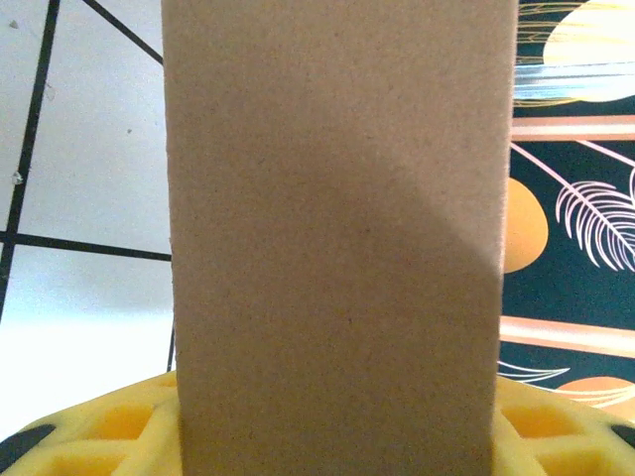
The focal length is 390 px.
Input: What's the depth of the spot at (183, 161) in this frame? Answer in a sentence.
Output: The camera is separated from the spot at (183, 161) by 60 mm.
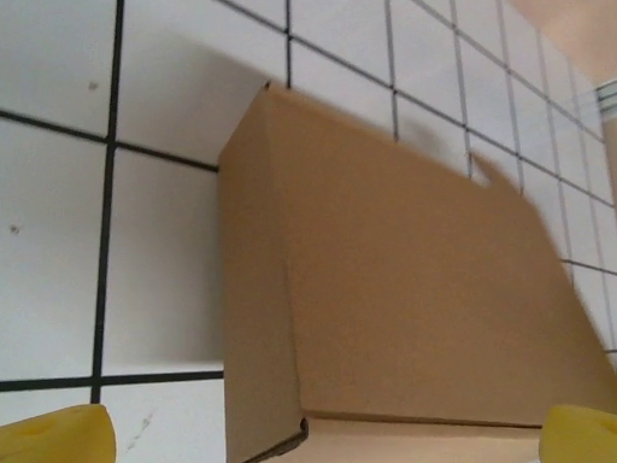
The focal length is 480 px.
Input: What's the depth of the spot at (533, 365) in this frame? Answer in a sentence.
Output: The camera is separated from the spot at (533, 365) by 212 mm.
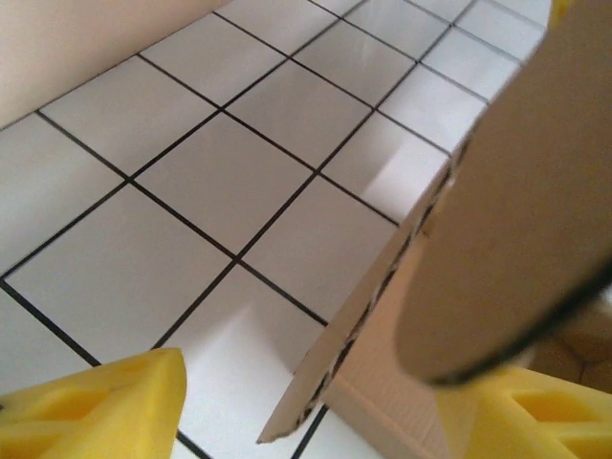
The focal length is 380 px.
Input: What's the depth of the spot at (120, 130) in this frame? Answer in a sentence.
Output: The camera is separated from the spot at (120, 130) by 293 mm.
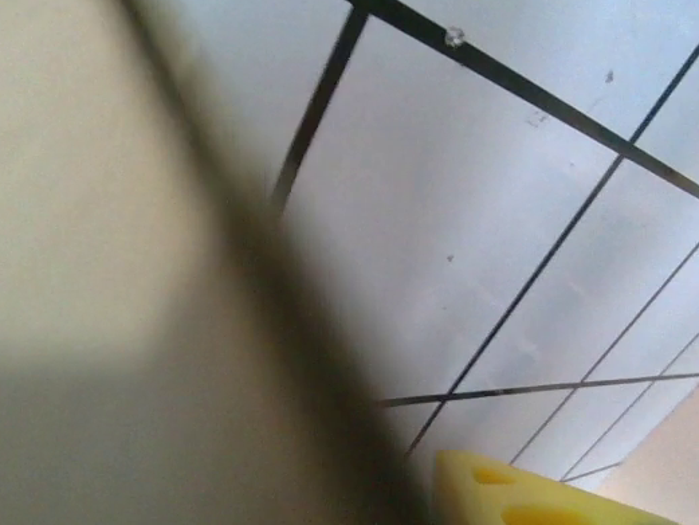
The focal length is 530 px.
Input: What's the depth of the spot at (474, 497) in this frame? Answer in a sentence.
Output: The camera is separated from the spot at (474, 497) by 70 mm.
